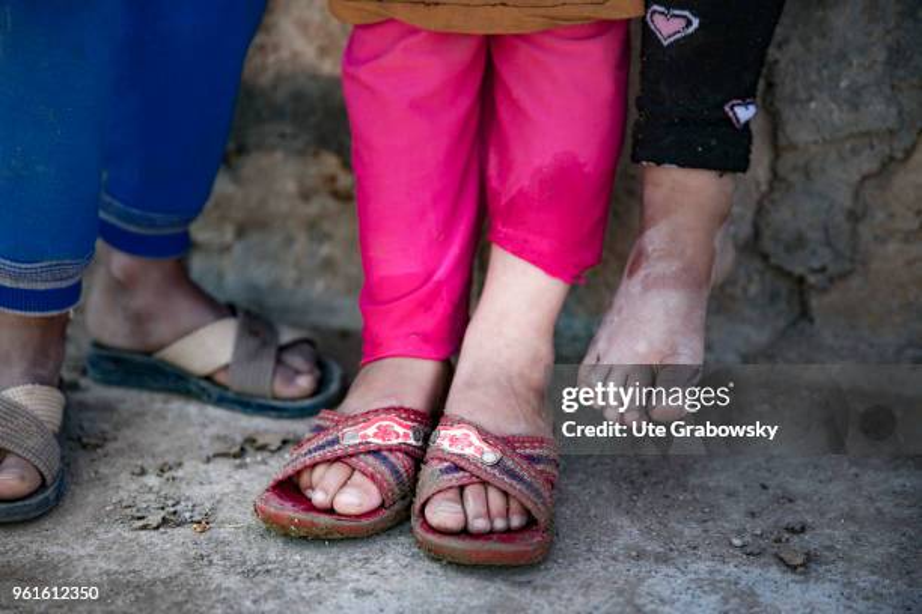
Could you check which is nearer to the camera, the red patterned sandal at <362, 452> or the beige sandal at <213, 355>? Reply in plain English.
The red patterned sandal is nearer the lens.
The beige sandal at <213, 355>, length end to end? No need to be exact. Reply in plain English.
I'd put the beige sandal at <213, 355> at 20 cm.
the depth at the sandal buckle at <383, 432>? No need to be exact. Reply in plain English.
Looks like 108 cm.
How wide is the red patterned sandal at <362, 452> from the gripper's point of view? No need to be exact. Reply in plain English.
Looks like 9 cm.
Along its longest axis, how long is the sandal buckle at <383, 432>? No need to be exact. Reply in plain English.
6 cm or so.
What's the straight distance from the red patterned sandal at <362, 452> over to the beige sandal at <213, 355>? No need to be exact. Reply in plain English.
Approximately 25 cm.
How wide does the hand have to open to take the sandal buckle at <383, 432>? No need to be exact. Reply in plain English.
Somewhere near 2 cm.
